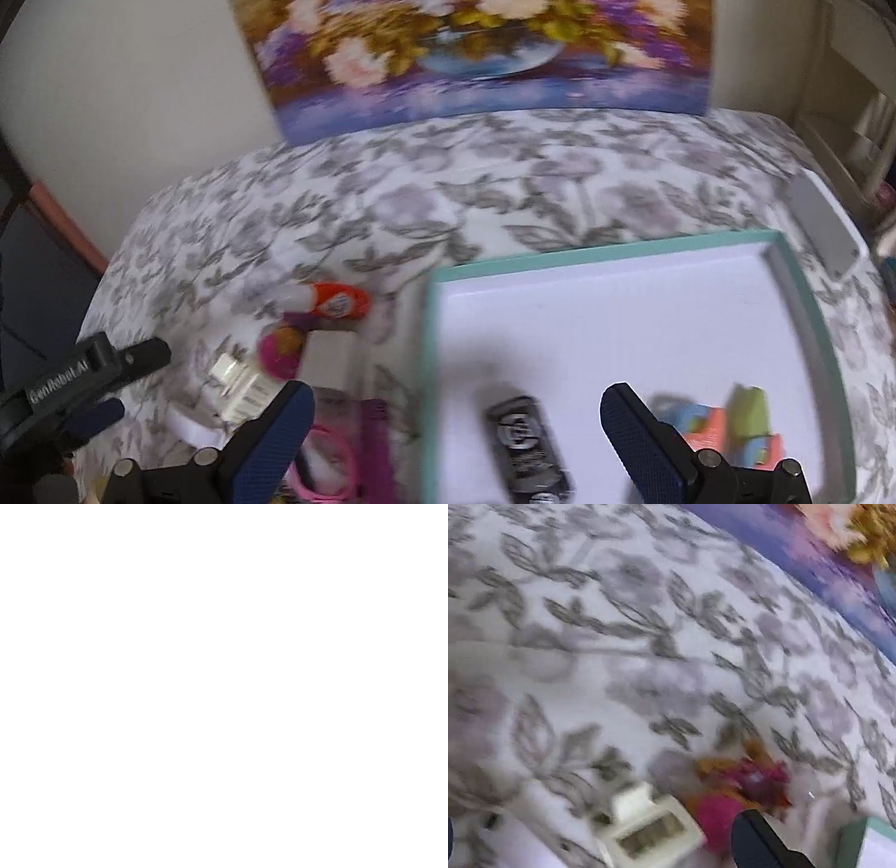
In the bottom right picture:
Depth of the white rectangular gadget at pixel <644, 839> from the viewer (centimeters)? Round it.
Estimated at 19 cm.
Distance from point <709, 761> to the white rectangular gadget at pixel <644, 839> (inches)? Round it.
~3 in
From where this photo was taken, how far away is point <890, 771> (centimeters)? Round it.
It's 33 cm away.
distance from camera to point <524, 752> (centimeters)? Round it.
It's 21 cm away.
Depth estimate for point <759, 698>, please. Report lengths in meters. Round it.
Point <759, 698> sits about 0.30 m away.
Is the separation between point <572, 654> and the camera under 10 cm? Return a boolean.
False
